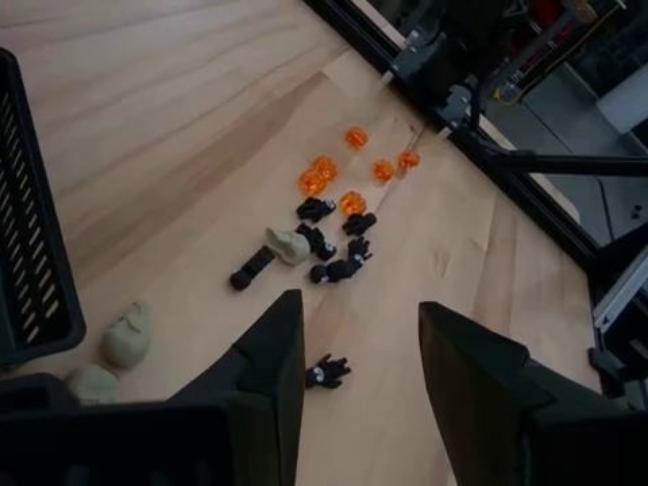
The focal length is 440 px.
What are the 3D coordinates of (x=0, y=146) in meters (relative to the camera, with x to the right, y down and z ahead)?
(-0.158, -0.047, 0.219)

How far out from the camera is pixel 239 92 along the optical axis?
15.46 inches

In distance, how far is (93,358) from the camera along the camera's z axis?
0.216 metres

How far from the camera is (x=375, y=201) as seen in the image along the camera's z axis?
0.422m

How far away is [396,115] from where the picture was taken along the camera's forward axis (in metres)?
0.550

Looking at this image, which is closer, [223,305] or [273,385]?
[273,385]

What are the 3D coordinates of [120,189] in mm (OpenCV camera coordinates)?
(-125, -33, 274)

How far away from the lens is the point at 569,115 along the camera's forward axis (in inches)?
159.07

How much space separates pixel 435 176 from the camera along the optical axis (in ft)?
1.717

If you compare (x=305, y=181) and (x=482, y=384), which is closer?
(x=482, y=384)

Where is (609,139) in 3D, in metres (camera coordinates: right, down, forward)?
(2.959, -1.070, 4.393)

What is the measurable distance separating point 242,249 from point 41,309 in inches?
5.26

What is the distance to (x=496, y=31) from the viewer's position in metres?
0.500

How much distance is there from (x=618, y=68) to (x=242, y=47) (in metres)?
4.991

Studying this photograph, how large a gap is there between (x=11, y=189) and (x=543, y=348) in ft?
1.561

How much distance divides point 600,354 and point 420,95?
0.397 metres

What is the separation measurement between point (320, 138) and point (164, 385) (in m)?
0.277

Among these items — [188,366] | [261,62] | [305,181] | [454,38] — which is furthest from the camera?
[454,38]

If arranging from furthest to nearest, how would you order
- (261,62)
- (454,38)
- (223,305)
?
(454,38) → (261,62) → (223,305)

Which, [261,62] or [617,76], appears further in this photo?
[617,76]

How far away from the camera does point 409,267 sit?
15.66 inches

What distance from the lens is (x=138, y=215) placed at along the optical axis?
27.1 centimetres

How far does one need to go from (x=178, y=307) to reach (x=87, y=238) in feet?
0.205
